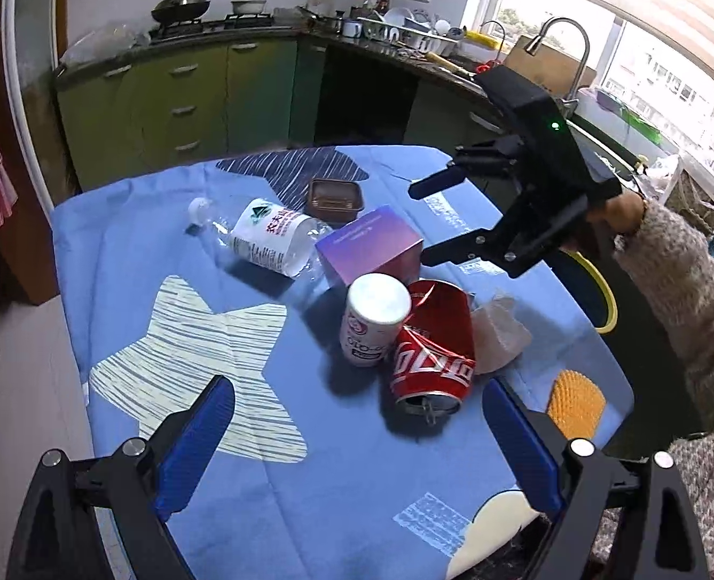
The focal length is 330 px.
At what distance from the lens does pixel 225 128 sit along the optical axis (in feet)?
5.05

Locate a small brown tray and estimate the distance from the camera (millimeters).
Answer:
[334, 196], 435 millimeters

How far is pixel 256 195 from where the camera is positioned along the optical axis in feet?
1.38

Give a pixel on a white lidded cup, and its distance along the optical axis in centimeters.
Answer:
[374, 319], 22.7 centimeters

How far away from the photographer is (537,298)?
39.6 centimetres

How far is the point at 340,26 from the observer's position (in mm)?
1280

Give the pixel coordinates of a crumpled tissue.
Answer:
[500,324]

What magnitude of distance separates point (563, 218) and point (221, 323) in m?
0.30

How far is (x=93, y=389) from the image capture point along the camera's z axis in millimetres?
220

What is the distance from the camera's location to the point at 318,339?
0.30 m

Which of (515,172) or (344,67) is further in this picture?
(344,67)

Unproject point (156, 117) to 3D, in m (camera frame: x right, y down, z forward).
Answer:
(-0.990, -0.851, 1.230)

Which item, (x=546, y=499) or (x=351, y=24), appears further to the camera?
(x=351, y=24)

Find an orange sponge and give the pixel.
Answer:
[574, 404]

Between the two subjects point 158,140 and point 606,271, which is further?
point 158,140

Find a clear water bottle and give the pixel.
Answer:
(267, 236)

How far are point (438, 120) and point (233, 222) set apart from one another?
0.93 metres

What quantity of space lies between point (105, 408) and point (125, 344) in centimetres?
6.8

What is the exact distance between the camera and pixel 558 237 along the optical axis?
195mm

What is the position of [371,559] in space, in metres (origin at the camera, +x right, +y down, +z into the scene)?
(0.011, 0.203, 0.185)

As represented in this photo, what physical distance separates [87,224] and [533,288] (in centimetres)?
62.3

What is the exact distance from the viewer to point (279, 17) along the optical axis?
1.55 meters

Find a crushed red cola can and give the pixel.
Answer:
(433, 353)
